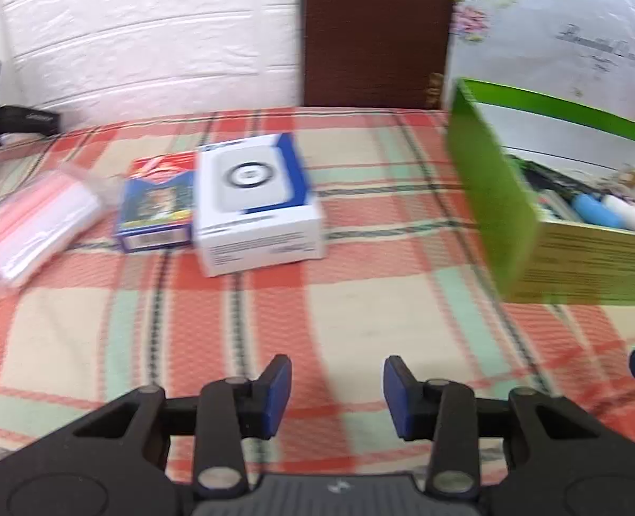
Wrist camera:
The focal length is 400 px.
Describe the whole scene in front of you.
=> Your black gripper with blue fingertips is open over a table covered with a red, cream and green plaid cloth. A white and blue box stands beside a smaller red and blue box, with a clear plastic packet to their left and an open green box of assorted items on the right. Behind the table are a white brick-patterned wall and a dark brown panel.
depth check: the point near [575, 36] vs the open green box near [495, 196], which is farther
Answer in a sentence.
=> Measured from the camera, the farther of the point near [575, 36] and the open green box near [495, 196] is the point near [575, 36].
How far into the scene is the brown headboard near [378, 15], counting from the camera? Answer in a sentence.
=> The brown headboard near [378, 15] sits 365 mm from the camera.
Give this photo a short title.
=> Boxes on a plaid tablecloth in front of a gripper.
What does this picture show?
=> It shows a gripper facing a plaid-covered table with two small boxes, a plastic-wrapped packet and an open green box holding various items.
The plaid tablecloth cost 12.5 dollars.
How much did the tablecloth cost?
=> 12.5 dollars
